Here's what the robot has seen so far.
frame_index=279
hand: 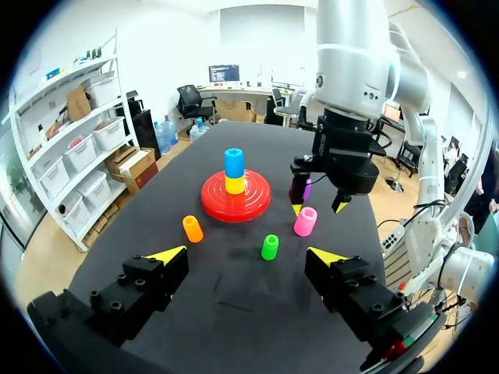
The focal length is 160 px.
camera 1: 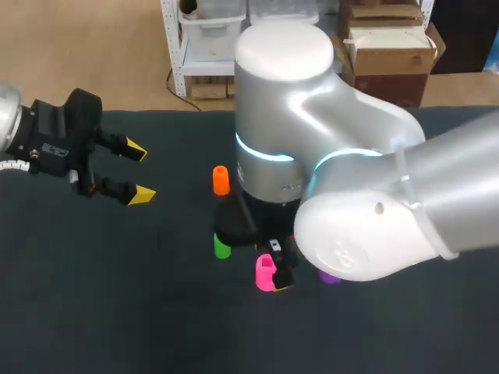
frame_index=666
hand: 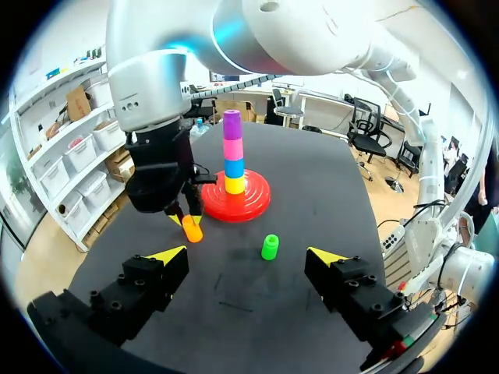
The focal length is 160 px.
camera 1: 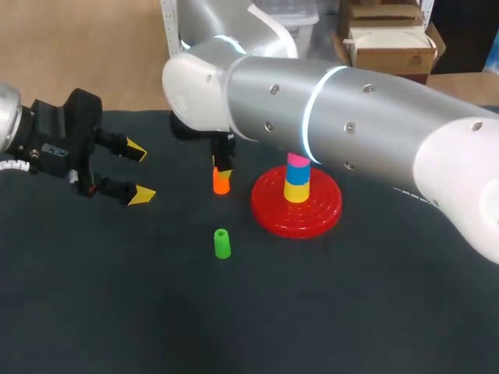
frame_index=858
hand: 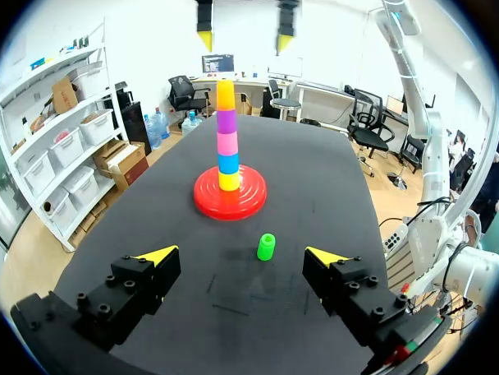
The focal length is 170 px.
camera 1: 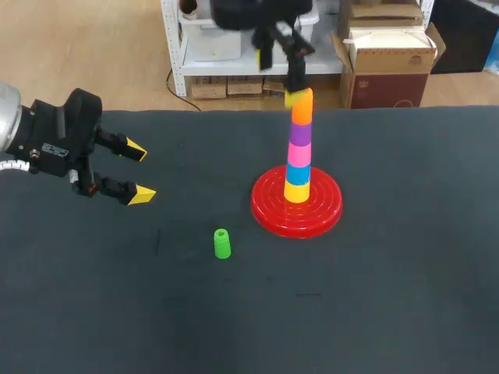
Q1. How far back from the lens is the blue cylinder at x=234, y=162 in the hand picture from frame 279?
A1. Roughly 33.7 centimeters from the viewpoint.

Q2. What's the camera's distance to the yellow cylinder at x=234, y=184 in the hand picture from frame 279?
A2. Roughly 37.6 centimeters.

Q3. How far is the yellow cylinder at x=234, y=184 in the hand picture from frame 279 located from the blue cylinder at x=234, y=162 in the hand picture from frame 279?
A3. Approximately 5.9 centimeters.

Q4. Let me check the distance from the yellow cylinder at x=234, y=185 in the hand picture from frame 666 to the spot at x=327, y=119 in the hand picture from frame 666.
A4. Just about 277.9 centimeters.

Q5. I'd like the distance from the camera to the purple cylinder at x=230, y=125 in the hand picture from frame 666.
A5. Looks like 27.1 centimeters.

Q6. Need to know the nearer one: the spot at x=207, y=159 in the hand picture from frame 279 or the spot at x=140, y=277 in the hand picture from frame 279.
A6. The spot at x=140, y=277 in the hand picture from frame 279 is closer to the camera.

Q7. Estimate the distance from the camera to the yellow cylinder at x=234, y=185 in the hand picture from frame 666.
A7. Roughly 37.8 centimeters from the viewpoint.

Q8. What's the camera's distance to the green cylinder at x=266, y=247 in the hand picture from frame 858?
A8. About 26.6 centimeters from the camera.

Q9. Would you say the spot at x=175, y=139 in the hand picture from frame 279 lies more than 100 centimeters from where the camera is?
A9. yep

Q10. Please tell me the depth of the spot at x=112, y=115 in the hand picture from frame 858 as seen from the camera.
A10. Around 128.2 centimeters.

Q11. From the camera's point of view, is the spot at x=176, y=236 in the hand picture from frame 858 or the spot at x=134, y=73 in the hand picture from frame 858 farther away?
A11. the spot at x=134, y=73 in the hand picture from frame 858

